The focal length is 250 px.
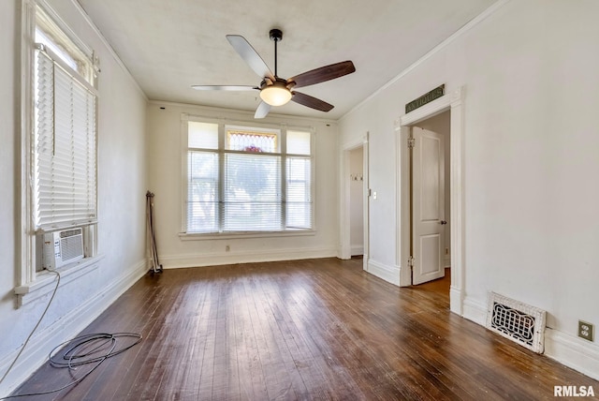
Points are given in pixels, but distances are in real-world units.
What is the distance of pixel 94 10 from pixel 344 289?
4.03 m

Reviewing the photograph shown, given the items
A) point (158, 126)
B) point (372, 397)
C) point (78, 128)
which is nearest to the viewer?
point (372, 397)

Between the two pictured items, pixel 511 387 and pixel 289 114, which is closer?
pixel 511 387

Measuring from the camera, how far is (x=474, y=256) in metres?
2.51

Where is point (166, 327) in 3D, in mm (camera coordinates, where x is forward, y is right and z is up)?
(2365, -1250, -1189)

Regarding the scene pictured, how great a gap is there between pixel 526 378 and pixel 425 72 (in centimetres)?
306

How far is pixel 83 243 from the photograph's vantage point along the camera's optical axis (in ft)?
7.95

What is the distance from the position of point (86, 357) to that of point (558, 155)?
3.83 m

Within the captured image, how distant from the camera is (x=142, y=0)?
2.20 metres

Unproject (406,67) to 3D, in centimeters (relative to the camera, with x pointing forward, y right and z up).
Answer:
(330, 140, 173)

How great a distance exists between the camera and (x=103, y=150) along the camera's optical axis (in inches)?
109

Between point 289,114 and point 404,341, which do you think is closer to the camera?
point 404,341

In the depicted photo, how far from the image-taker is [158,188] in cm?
452

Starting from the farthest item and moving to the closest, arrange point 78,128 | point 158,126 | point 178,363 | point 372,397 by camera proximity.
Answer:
point 158,126 → point 78,128 → point 178,363 → point 372,397

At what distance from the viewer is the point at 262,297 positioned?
3123 millimetres

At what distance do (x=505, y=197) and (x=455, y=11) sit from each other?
1.75 m

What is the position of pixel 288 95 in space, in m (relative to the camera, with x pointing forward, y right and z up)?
(2.44, -0.10, 1.02)

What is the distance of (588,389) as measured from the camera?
1.56 metres

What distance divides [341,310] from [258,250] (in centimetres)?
256

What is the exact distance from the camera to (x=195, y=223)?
4.66 m

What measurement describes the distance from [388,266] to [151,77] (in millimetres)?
4421

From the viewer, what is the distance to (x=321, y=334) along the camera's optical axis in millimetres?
2246

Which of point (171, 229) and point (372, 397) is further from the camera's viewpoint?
point (171, 229)
